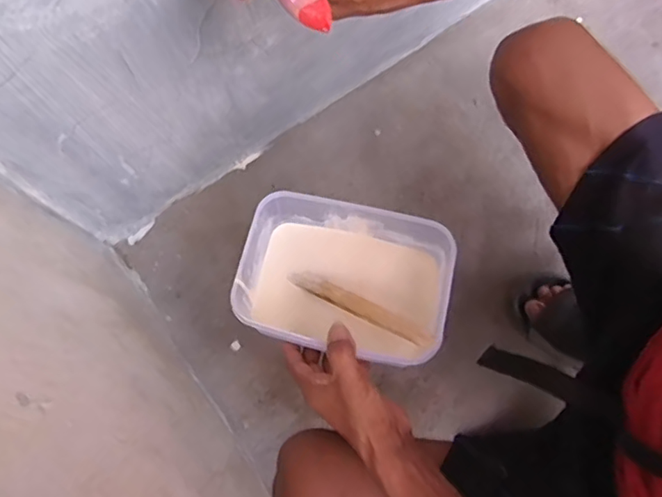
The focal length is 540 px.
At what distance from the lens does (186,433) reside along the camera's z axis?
1.788ft

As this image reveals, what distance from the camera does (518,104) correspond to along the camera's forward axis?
579 mm

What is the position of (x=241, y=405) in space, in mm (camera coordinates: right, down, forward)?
(-125, 218, 745)

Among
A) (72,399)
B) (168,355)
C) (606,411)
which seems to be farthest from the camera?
(168,355)

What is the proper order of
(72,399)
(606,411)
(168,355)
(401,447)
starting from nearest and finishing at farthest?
(72,399) → (401,447) → (606,411) → (168,355)

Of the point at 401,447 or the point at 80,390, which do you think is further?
the point at 401,447

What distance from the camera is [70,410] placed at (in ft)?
1.15

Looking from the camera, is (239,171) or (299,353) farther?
(239,171)

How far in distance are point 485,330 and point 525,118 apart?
1.078 feet

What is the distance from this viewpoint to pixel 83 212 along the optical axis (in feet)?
2.19

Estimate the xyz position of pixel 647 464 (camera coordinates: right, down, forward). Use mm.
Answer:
(263, 180, 455)

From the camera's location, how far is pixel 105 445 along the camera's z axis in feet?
1.19

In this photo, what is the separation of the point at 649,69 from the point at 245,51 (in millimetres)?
656

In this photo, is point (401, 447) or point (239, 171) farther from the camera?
point (239, 171)

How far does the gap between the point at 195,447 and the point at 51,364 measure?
9.17 inches

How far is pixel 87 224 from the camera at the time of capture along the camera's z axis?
69.0 cm

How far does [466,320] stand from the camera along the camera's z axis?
31.13 inches

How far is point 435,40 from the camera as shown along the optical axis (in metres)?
0.84

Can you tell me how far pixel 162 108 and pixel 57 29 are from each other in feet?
0.57

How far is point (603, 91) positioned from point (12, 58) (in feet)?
1.75

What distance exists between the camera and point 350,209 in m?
0.53

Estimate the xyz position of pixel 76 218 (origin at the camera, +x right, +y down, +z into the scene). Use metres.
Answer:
(-0.318, -0.038, 0.663)

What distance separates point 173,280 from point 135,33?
385mm
